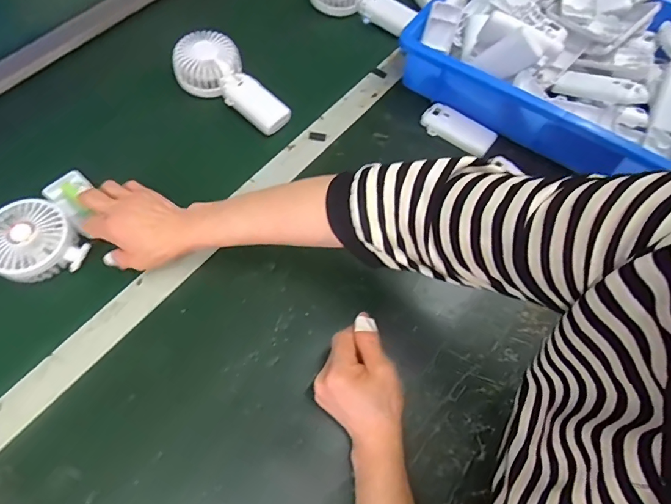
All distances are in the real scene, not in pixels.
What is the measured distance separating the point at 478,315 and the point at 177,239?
12.58 inches

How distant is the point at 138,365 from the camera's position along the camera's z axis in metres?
0.42

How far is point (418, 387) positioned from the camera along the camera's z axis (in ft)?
1.41

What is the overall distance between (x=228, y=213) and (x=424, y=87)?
1.103ft

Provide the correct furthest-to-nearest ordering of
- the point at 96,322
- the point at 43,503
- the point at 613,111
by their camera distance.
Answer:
the point at 613,111 > the point at 96,322 > the point at 43,503

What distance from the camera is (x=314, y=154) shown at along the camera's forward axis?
549 mm

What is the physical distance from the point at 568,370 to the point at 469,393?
162 mm

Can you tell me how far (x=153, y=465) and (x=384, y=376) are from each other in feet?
0.73

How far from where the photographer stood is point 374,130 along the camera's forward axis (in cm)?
57.4

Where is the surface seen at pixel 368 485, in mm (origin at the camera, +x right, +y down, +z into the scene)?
(27, 191, 352)

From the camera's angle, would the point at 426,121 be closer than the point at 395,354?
No

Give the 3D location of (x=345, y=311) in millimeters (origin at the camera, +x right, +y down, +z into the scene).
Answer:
(10, 63, 458)

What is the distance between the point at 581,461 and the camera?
0.25 m

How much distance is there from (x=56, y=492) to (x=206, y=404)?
5.60 inches

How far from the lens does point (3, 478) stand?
0.37 metres

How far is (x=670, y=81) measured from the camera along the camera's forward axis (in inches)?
23.02

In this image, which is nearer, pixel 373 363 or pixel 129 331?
pixel 373 363

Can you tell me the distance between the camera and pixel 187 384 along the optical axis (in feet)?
1.36

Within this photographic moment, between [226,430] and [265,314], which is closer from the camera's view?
[226,430]

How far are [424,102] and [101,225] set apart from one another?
0.43m

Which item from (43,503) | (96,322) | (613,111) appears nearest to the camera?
(43,503)

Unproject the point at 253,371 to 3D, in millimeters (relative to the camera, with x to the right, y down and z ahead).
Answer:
(-82, 118, 422)

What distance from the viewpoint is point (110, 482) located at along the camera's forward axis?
0.37 metres
